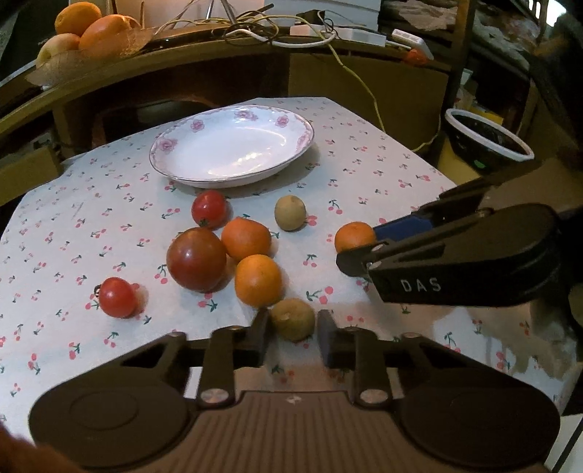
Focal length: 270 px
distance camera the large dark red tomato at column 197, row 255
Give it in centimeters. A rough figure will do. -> 16 centimeters
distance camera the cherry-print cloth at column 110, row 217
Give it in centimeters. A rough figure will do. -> 23 centimeters
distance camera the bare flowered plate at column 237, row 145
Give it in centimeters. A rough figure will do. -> 31 centimeters
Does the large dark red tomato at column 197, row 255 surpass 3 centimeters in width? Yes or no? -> Yes
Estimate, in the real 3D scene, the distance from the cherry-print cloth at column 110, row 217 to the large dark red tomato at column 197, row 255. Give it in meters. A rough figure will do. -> 0.15 meters
